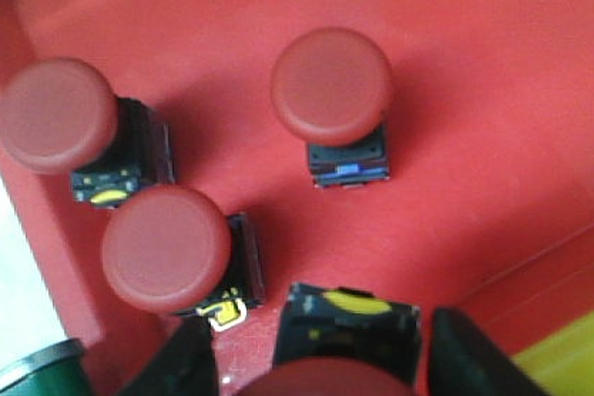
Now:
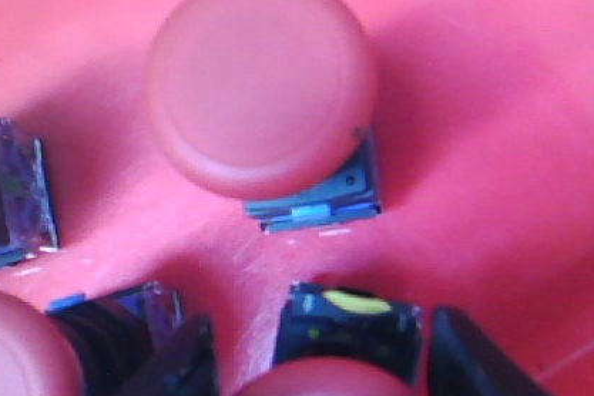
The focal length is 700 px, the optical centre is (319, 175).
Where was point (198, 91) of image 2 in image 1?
[299, 87]
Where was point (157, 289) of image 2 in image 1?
[245, 218]
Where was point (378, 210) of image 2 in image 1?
[387, 174]
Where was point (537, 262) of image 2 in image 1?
[485, 215]
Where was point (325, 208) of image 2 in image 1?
[356, 168]
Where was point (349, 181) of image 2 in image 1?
[372, 150]
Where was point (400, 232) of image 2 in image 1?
[400, 193]
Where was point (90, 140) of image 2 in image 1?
[199, 126]
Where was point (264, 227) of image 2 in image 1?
[315, 182]
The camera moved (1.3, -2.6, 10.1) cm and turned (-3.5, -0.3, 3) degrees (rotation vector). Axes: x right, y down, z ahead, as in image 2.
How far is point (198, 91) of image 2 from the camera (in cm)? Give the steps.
In image 1: (299, 87)
Lens distortion: small
With the camera's turn undone = (299, 87) rotated by (3.5, 0.3, -3) degrees = (297, 44)
Disparity in x = 297 − 198 = 99 px
Pixels from centre = 297 − 319 = -22 px
Depth = (focal length × move right − pixels from centre × move ahead) / disparity = (700 × 1.3 − (-22) × 10.1) / 99 = (910 − (-222.2)) / 99 = 1132.2 / 99 = 11.4 cm
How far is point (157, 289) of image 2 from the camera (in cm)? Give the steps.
In image 1: (245, 218)
Lens distortion: small
With the camera's turn undone = (245, 218) rotated by (3.5, 0.3, -3) degrees = (250, 179)
Disparity in y = 179 − 289 = -110 px
Pixels from centre = 179 − 175 = 4 px
Depth = (focal length × move down − pixels from centre × move ahead) / disparity = (700 × (-2.6) − 4 × 10.1) / (-110) = (-1820 − 40.4) / (-110) = -1860.4 / (-110) = 16.9 cm
